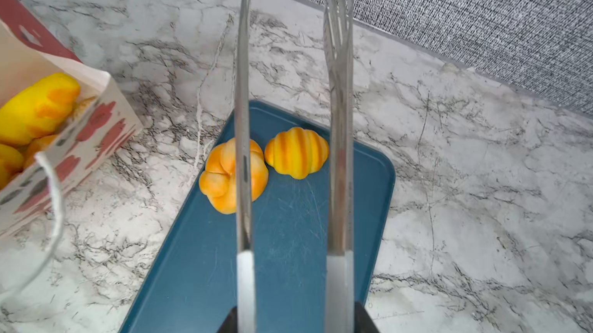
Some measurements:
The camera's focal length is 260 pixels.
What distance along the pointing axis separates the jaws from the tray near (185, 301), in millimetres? 164 millimetres along the approach axis.
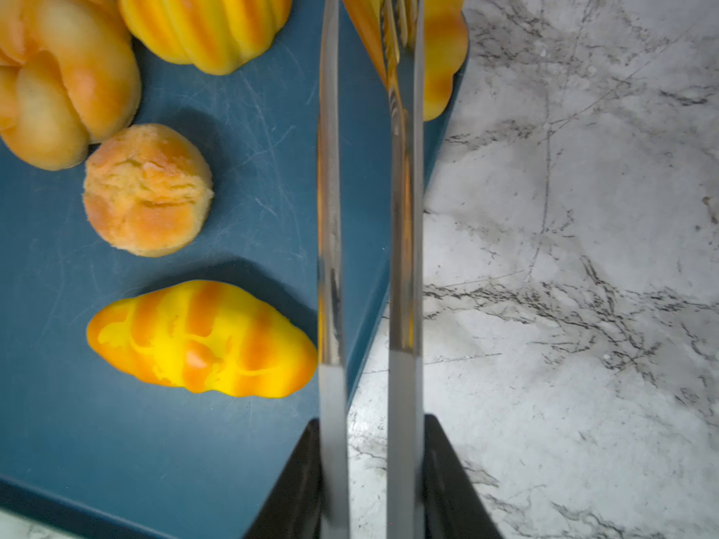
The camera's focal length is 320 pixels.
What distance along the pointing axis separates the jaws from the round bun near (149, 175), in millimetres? 101 millimetres along the approach axis.
